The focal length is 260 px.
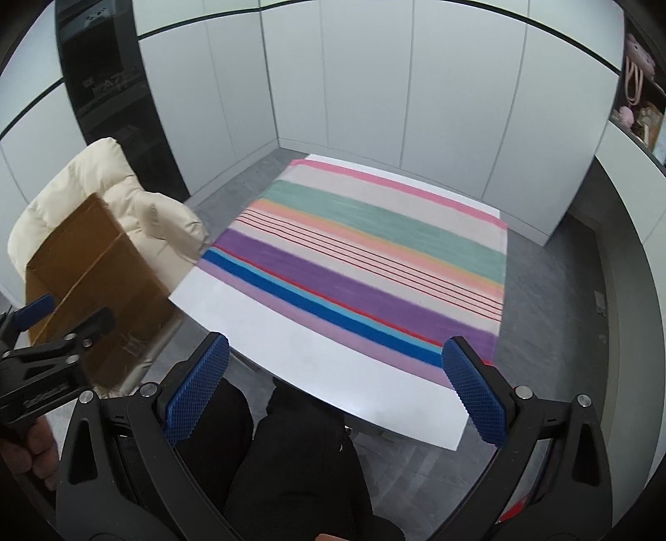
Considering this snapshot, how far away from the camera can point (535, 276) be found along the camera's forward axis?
0.940 metres

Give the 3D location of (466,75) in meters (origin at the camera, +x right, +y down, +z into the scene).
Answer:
(0.550, -0.773, 0.743)

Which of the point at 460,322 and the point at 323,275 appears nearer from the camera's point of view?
the point at 460,322

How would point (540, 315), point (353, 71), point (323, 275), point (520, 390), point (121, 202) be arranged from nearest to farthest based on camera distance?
1. point (520, 390)
2. point (323, 275)
3. point (121, 202)
4. point (540, 315)
5. point (353, 71)

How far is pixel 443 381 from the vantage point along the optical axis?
316 mm

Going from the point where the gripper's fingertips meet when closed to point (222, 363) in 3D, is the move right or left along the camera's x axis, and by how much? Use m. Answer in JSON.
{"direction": "left", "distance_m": 0.049}

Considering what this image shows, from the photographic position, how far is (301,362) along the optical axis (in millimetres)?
348

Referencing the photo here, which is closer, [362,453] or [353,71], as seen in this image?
[362,453]

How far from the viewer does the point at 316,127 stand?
1410 mm

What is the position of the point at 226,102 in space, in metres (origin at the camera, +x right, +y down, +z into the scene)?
(-0.600, -0.894, 1.147)

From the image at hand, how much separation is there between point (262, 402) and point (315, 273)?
536 millimetres

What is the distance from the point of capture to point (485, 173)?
1.022 metres

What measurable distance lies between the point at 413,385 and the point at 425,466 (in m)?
0.562

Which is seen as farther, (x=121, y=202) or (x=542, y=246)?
(x=542, y=246)

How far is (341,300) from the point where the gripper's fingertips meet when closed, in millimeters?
280

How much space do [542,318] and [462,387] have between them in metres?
1.130

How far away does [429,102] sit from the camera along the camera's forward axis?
94.0cm

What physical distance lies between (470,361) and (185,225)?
54.4 centimetres

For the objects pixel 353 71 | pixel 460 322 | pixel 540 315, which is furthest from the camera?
pixel 353 71

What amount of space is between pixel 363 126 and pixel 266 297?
1.170 metres

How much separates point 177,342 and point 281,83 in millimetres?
1512

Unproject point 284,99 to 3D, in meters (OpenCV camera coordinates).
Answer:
(-0.304, -1.014, 1.354)

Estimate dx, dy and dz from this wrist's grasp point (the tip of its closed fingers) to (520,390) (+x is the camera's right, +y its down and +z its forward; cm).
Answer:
(6.1, 0.6, -6.9)

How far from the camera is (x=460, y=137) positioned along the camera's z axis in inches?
38.51

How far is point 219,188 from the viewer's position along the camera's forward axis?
55.83 inches

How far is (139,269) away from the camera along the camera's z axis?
33.6 cm

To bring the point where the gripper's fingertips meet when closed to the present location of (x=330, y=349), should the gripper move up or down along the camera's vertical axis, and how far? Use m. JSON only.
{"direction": "down", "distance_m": 0.091}
